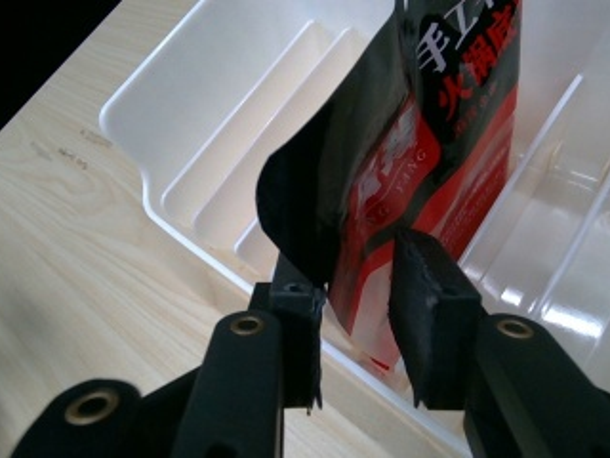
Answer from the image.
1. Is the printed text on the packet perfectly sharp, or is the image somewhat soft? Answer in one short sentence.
The image is somewhat soft, so the smaller printing is hard to read.
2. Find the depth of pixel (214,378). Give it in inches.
~2.3 in
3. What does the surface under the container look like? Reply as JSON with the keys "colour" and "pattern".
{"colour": "light tan", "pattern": "wood grain"}
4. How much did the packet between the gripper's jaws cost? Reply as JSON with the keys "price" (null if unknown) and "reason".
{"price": null, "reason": "The photo doesn't show what the packet cost, so I can't tell."}
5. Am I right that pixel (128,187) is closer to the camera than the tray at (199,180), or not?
nope
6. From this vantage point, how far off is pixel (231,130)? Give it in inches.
~8.0 in
